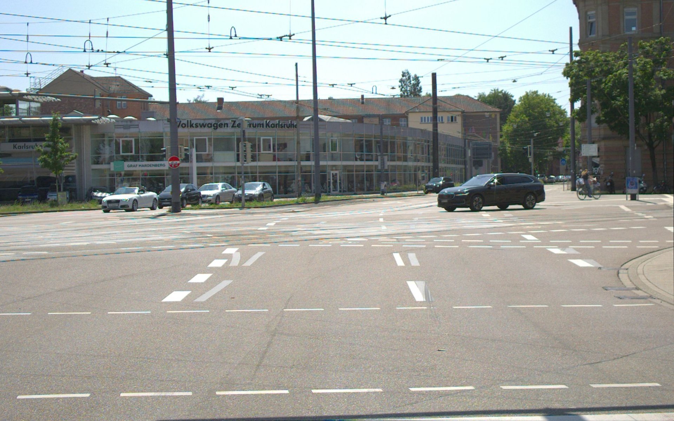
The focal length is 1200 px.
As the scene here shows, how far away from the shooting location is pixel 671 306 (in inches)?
600

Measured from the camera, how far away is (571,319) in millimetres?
13789

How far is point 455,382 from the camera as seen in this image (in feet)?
30.9

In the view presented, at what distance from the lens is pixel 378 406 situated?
27.1ft

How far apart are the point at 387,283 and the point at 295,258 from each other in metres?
4.96

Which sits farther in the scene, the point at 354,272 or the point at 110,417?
the point at 354,272

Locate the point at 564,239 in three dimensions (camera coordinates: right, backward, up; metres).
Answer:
(5.47, -28.66, -0.79)

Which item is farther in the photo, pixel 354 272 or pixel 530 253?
pixel 530 253

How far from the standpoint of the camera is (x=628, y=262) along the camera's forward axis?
22.4m

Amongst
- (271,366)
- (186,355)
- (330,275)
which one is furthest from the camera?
(330,275)

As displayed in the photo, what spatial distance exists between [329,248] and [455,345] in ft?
47.1

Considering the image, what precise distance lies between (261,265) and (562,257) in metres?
5.94

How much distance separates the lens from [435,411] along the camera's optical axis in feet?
26.5

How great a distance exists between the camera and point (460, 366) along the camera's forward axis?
10177 mm

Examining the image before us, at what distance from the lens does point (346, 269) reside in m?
20.8

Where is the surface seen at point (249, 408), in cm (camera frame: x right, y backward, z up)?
(-58, -826, -138)

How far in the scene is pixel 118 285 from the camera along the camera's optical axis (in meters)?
18.3

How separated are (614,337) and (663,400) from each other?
3.48m

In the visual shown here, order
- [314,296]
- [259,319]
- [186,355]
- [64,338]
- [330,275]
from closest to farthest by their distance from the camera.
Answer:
[186,355] < [64,338] < [259,319] < [314,296] < [330,275]

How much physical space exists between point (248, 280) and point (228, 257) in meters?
4.45

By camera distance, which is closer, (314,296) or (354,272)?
(314,296)

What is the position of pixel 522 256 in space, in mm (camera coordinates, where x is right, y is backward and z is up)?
(3658, -23487, -987)

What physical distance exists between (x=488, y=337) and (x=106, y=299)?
6.18 m
